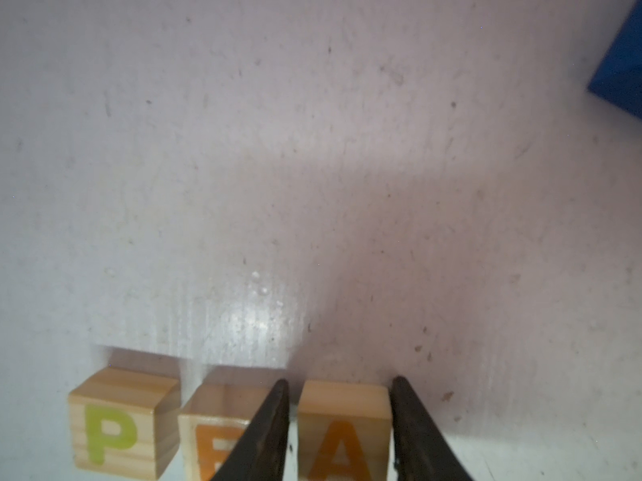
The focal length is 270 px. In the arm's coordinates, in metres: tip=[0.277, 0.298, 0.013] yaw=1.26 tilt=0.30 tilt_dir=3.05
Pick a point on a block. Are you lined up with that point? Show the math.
Block: at (344, 413)
Going straight down, the gripper lands at: (346, 394)
Error right in the picture ≈ 0.001 m
Error up in the picture ≈ 0.004 m
Picture right, in the arm's axes = (cos(yaw), sin(yaw)) = (cos(1.26), sin(1.26)) = (0.306, 0.952)
Picture up, in the arm's axes = (-sin(yaw), cos(yaw)) = (-0.952, 0.306)
Move = error right · picture right + error up · picture up = 0.001 · (0.306, 0.952) + 0.004 · (-0.952, 0.306) = (-0.004, 0.002) m
New position = tip + move = (0.277, 0.298) + (-0.004, 0.002) = (0.273, 0.300) m
Distance to move = √((-0.004)² + 0.002²) = 0.004 m
Lined up (within 0.02 m)? 0.004 < 0.02, so yes
